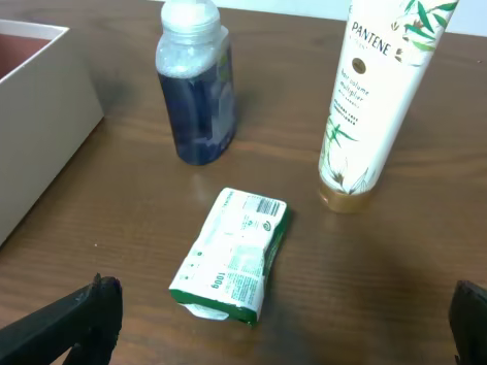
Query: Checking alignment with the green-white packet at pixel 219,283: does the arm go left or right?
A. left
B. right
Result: A
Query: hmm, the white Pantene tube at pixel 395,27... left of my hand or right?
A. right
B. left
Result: A
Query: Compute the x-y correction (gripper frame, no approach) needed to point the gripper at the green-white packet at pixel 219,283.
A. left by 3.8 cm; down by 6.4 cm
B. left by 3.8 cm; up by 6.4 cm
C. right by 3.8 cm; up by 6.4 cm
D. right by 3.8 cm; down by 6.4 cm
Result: A
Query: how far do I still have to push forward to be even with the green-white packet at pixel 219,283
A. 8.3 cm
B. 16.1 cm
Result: A
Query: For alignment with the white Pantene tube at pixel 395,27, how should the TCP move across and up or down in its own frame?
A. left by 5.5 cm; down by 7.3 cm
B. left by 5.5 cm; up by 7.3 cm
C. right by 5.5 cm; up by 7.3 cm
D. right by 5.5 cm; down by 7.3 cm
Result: C
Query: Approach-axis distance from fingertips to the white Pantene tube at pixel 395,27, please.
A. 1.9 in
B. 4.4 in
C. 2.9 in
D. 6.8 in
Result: B
